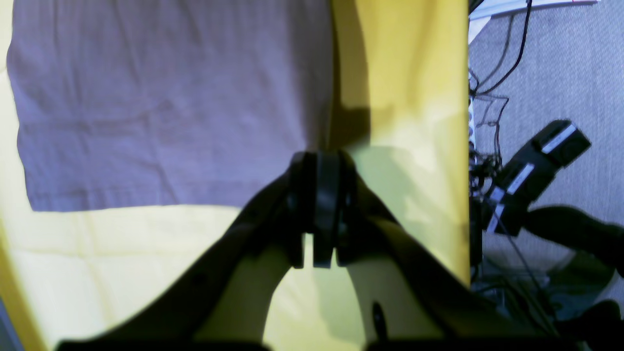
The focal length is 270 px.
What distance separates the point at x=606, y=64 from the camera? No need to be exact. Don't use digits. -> Twenty-nine inches.
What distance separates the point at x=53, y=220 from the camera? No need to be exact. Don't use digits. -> Eleven inches.
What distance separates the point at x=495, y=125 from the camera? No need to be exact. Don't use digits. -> Thirty-four inches.
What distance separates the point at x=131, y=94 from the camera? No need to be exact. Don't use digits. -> Nine inches.
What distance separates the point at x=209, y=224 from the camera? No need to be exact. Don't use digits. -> Nine inches.
